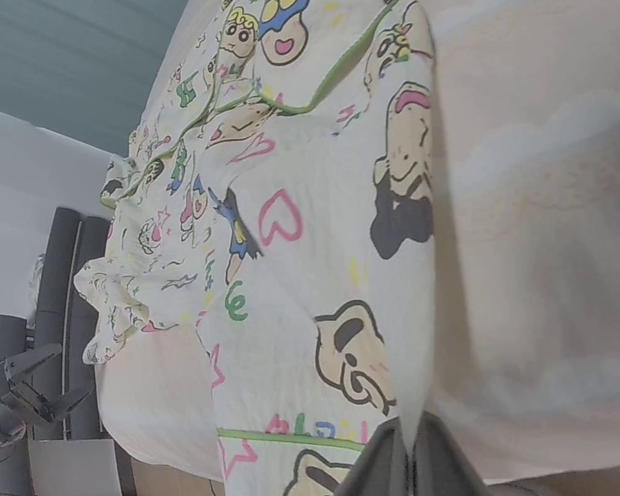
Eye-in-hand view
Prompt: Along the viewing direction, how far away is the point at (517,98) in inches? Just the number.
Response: 3.5

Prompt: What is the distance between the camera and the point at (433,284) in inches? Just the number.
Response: 3.6

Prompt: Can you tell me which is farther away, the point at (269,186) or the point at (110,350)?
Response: point at (110,350)

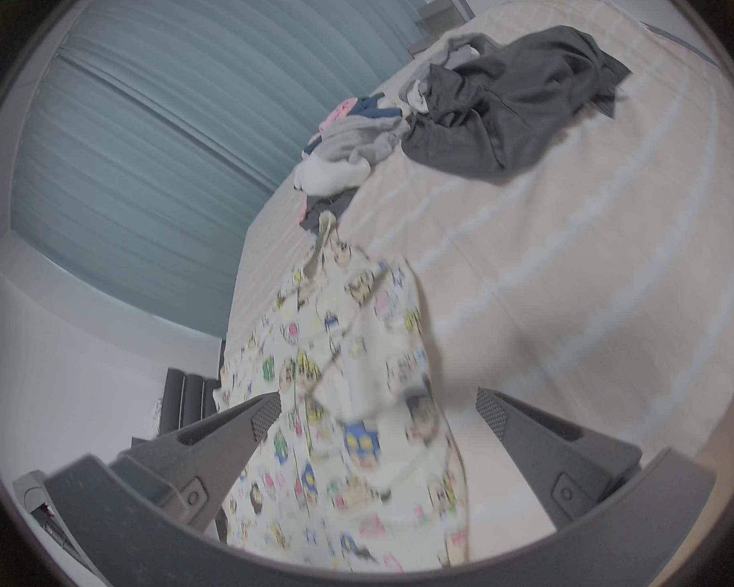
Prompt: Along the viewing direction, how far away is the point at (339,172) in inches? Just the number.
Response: 14.4

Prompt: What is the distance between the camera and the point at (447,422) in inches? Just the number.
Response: 5.9

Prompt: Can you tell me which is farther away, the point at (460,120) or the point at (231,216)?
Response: point at (231,216)

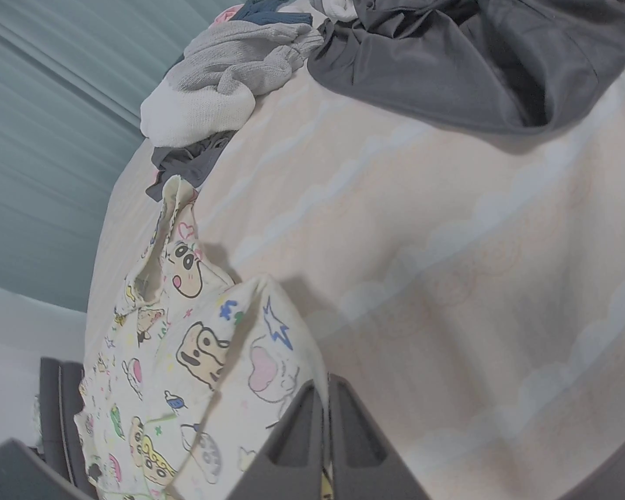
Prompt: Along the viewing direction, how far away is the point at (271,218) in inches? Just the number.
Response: 6.5

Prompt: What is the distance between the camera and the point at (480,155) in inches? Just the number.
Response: 4.0

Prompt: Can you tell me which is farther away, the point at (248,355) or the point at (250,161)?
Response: point at (250,161)

